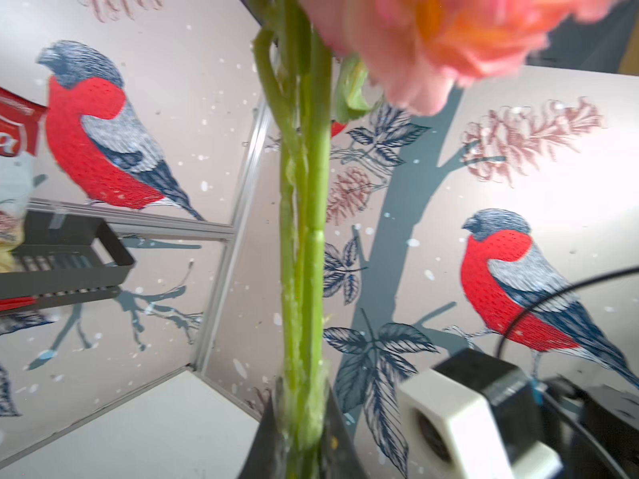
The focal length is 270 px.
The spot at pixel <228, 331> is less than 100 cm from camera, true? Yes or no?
Yes.
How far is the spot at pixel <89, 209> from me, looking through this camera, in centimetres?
43.4
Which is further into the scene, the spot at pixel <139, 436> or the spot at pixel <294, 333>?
spot at pixel <139, 436>
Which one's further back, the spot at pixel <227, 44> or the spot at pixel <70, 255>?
spot at pixel <227, 44>
